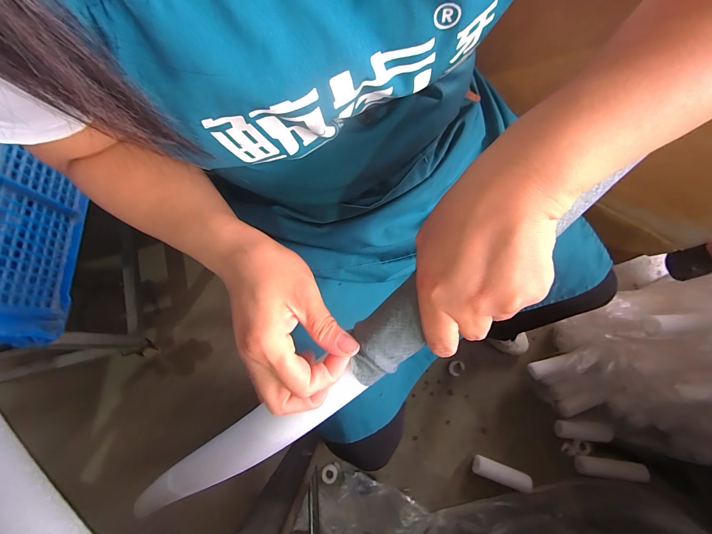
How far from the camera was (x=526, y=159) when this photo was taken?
0.528ft

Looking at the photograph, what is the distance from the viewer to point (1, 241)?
0.473m

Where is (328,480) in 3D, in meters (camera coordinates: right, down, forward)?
(-0.074, 0.569, 0.817)

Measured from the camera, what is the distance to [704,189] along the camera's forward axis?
0.396 meters

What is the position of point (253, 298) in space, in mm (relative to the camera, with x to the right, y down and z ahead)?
(-66, 20, 197)

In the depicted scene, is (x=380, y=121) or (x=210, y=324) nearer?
(x=380, y=121)

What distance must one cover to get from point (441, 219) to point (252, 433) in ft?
0.843

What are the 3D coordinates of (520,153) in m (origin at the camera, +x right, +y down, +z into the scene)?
(0.087, -0.060, 0.162)

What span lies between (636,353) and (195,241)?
96.8 cm

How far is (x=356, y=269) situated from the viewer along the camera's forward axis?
1.152 feet

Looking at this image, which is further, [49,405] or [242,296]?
[49,405]

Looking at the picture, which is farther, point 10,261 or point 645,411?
point 645,411

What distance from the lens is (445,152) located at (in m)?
0.320

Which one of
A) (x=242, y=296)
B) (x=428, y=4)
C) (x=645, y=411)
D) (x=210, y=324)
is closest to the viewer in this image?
(x=428, y=4)

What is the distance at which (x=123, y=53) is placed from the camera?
0.449ft

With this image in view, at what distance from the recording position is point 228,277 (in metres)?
0.215

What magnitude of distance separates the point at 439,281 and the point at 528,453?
90.7cm

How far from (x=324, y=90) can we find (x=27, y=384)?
110.6cm

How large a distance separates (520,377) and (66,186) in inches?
45.15

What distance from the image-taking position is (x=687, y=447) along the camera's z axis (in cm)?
72.7

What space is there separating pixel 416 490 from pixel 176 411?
68.7 centimetres

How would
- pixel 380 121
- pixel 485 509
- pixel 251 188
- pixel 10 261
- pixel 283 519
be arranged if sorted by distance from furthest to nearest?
pixel 485 509, pixel 10 261, pixel 283 519, pixel 251 188, pixel 380 121

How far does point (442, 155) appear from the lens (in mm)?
319
